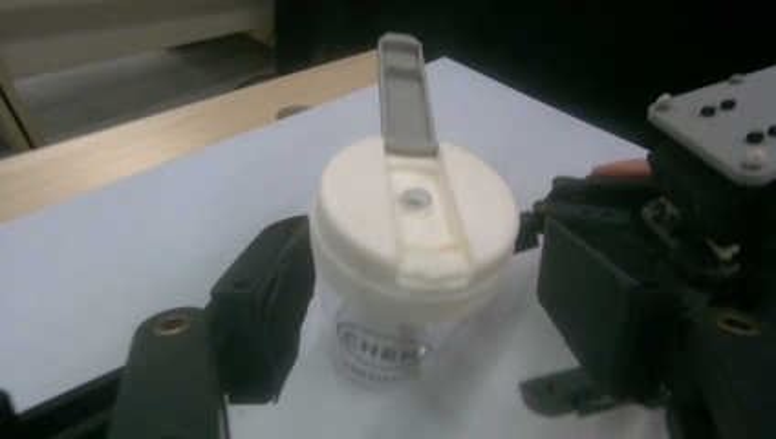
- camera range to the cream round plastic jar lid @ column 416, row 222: 14.0 cm
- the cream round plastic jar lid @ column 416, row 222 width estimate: 7.2 cm
